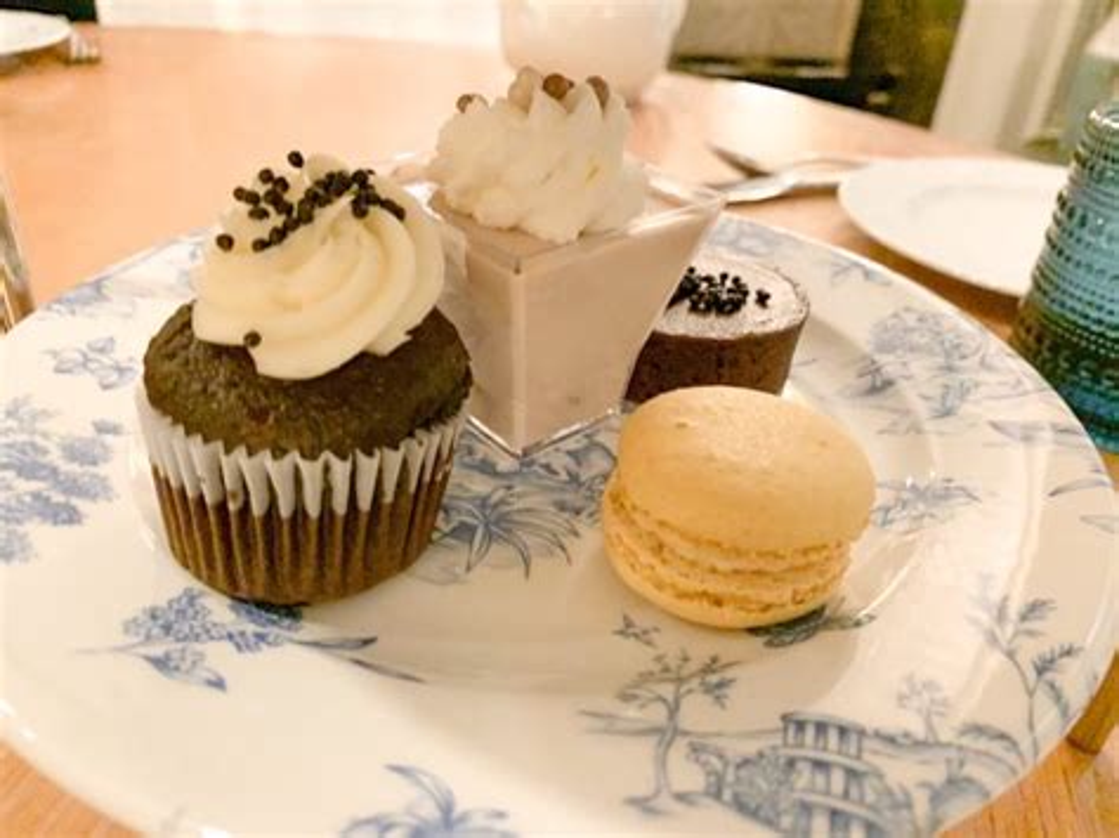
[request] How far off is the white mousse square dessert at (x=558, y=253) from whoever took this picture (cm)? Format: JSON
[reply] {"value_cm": 31.8}
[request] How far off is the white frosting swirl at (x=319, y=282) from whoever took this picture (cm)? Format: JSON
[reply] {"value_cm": 28.4}
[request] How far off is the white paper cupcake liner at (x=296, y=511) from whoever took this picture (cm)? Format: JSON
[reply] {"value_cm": 29.1}
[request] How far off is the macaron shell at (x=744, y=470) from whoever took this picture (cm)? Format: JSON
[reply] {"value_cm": 29.3}
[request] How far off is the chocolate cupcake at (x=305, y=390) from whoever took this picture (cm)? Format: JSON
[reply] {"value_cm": 28.3}
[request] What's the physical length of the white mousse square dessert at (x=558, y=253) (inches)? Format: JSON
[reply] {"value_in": 2.9}
